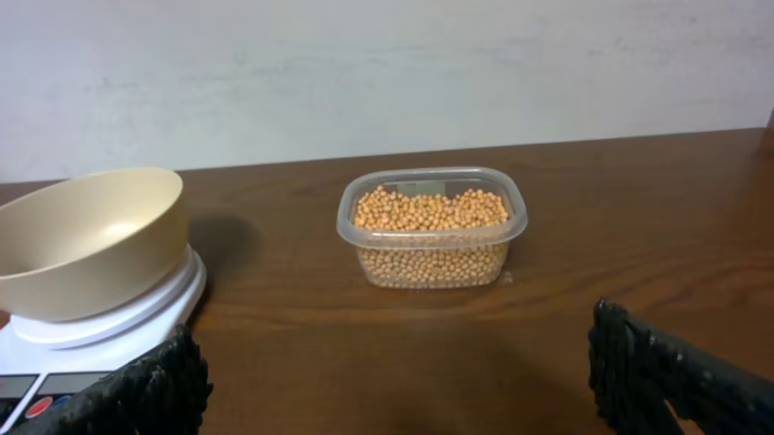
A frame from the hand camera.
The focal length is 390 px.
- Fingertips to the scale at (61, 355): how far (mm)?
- roughly 322 mm
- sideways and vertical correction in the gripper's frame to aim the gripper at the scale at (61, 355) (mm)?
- left by 245 mm / down by 148 mm
